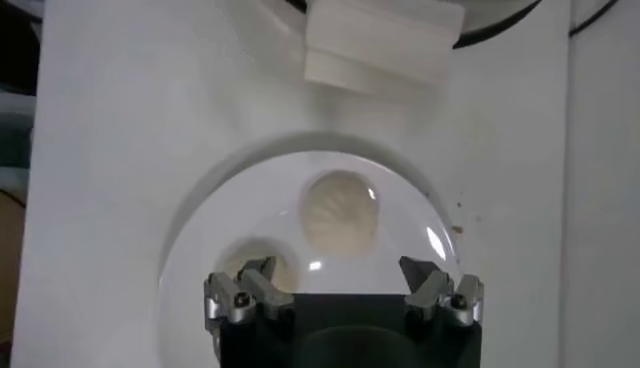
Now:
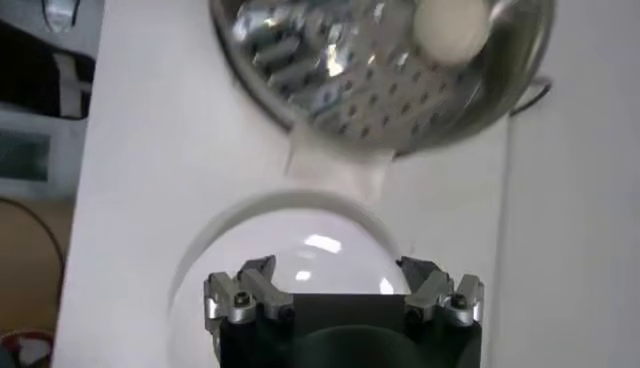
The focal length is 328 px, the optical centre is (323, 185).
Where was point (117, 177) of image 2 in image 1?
[82, 124]
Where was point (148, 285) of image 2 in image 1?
[130, 260]
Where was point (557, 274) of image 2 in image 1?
out of view
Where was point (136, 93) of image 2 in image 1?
[99, 17]
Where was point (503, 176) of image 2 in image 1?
[562, 111]
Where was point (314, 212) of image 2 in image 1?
[335, 158]
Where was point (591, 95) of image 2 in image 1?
out of view
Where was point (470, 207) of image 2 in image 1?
[525, 150]
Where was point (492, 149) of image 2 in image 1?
[547, 78]
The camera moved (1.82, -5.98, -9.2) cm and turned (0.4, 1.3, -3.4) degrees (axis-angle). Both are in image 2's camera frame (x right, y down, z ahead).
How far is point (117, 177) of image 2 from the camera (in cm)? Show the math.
Same point in image 1: (82, 124)
Lens distortion: small
Without the rotation = (82, 124) rotated by (-0.4, -1.3, 3.4) degrees = (75, 111)
Disparity in y = 111 - 177 = -66 px
Pixels from centre = 111 - 185 = -74 px
Depth = (focal length * move down - pixels from centre * move ahead) / disparity = (328 * (-5.98) - (-74) * (-9.2)) / (-66) = (-1961.44 - 680.8) / (-66) = -2642.24 / (-66) = 40.0 cm
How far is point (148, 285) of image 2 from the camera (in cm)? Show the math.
Same point in image 1: (130, 260)
Lens distortion: small
Without the rotation = (130, 260) rotated by (-0.4, -1.3, 3.4) degrees = (115, 251)
Disparity in y = 251 - 285 = -34 px
Pixels from centre = 251 - 185 = 66 px
Depth = (focal length * move down - pixels from centre * move ahead) / disparity = (328 * (-5.98) - 66 * (-9.2)) / (-34) = (-1961.44 - (-607.2)) / (-34) = -1354.24 / (-34) = 39.8 cm
